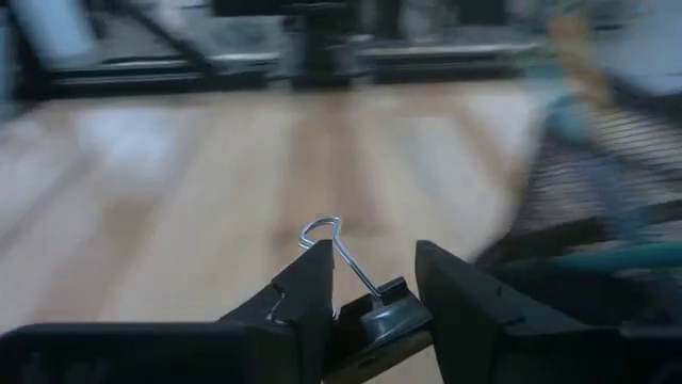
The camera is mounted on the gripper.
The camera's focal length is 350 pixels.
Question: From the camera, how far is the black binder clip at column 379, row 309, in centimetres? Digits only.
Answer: 9.7

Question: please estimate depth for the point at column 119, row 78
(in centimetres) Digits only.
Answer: 46.0

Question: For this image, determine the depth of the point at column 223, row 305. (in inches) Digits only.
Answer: 7.6

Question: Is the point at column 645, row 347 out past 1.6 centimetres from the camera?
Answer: Yes.

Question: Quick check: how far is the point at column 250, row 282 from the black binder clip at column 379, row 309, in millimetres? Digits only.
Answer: 129

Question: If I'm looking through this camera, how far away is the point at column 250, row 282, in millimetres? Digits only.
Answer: 206

